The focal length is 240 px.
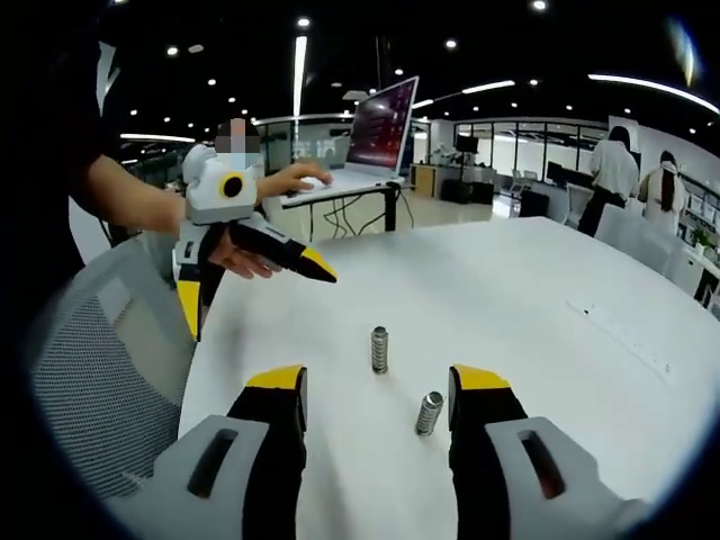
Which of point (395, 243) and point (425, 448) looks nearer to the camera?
point (425, 448)

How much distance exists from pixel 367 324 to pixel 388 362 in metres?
0.07

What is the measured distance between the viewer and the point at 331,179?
0.49 meters

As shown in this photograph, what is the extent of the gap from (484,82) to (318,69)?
10.411 ft

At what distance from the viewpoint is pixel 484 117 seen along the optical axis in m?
4.78

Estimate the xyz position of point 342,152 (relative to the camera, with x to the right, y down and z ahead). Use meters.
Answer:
(-0.660, -2.736, 5.310)

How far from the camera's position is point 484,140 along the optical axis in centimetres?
512.5

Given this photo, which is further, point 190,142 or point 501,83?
point 190,142

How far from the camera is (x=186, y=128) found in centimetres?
370.1

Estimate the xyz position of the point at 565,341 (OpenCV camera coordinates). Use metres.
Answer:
(0.270, 0.105, 0.234)

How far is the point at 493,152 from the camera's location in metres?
5.04

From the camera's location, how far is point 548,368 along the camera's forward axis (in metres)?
0.20

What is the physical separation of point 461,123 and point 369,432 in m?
6.88

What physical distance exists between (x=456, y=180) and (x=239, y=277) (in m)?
4.88

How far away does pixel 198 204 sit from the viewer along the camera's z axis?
18.5 cm

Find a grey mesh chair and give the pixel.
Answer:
(102,372)

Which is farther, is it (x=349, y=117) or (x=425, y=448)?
(x=349, y=117)

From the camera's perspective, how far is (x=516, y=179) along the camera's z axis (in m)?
4.43
